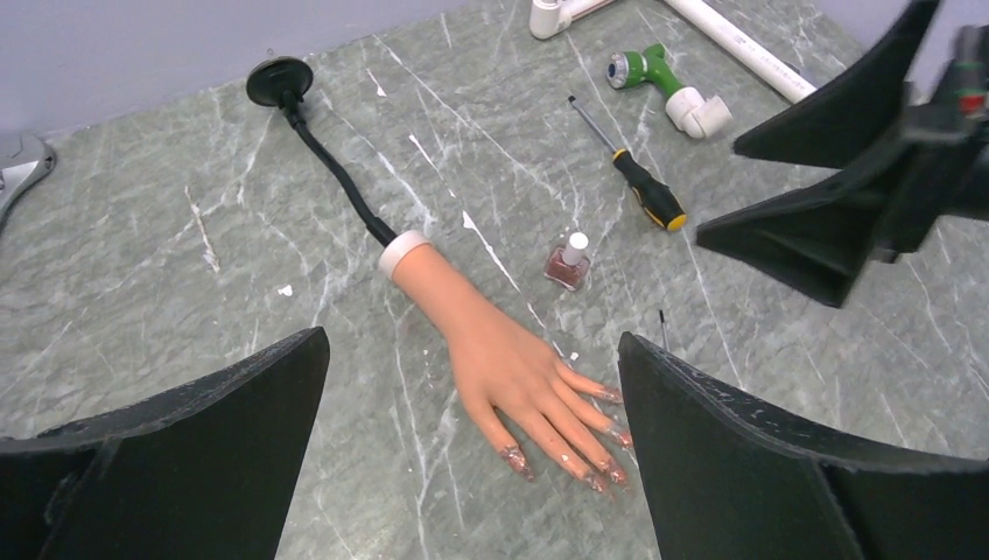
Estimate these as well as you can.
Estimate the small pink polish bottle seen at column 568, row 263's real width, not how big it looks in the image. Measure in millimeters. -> About 35 millimeters.
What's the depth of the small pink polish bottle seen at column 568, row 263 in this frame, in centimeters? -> About 43.4 centimeters.
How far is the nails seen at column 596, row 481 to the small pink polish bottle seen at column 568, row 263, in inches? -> About 6.9 inches.
